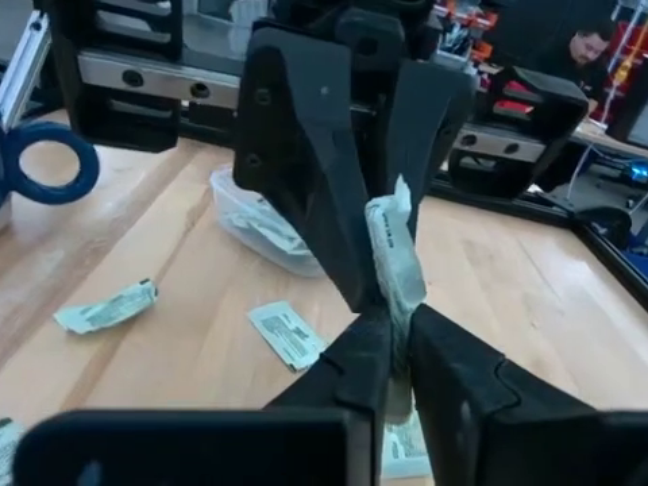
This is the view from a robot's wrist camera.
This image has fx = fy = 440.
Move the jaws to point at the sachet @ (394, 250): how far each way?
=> Left by 0.0 cm, up by 1.7 cm.
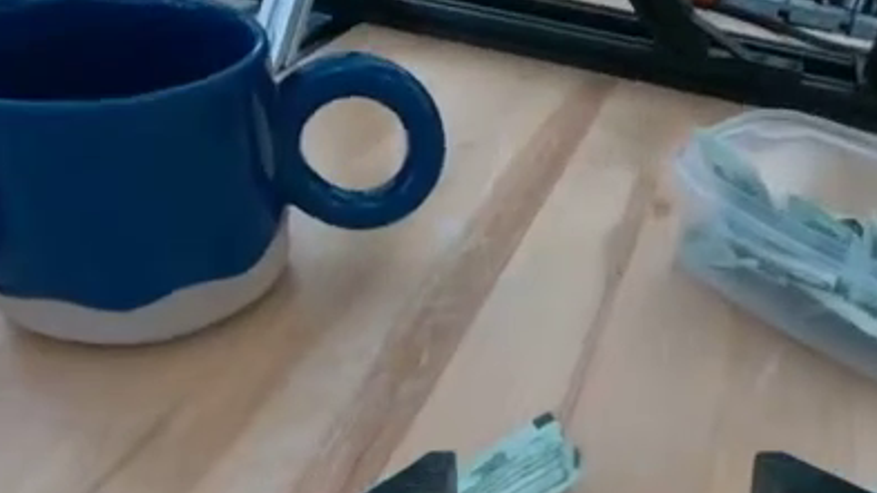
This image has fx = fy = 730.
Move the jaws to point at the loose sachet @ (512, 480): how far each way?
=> Left by 1.7 cm, down by 5.1 cm.
